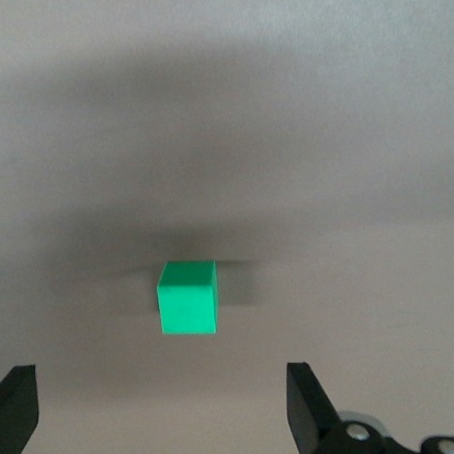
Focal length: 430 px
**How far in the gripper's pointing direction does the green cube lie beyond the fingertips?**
10.3 centimetres

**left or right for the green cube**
Right

